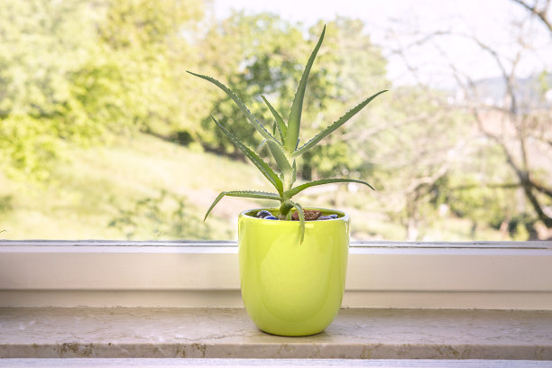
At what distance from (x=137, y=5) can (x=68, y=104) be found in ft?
0.95

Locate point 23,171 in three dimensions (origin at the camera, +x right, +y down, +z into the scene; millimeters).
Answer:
(-559, -27, 1101)

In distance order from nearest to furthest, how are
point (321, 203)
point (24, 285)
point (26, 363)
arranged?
point (26, 363) < point (24, 285) < point (321, 203)

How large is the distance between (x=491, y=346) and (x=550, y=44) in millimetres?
661

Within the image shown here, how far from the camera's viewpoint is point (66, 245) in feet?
2.82

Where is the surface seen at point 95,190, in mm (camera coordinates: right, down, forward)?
(-404, 15, 1108)

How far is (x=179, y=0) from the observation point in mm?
1104

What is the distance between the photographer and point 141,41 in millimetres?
1143

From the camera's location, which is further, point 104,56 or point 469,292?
point 104,56

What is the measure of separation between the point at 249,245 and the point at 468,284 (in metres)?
0.40

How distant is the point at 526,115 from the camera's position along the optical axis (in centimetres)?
108

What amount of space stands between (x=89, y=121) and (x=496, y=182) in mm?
936

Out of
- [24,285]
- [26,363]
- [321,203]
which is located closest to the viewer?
[26,363]

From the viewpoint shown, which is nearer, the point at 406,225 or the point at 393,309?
the point at 393,309

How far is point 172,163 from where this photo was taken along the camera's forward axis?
1065 mm

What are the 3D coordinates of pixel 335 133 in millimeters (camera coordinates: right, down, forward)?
(126, -107, 1056)

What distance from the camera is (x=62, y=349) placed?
0.67 meters

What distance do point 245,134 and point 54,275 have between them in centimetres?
45

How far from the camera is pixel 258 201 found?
3.28 feet

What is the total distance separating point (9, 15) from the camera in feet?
3.45

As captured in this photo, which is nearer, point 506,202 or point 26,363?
point 26,363

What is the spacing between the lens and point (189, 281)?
2.66 ft

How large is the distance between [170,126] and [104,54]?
0.75 feet
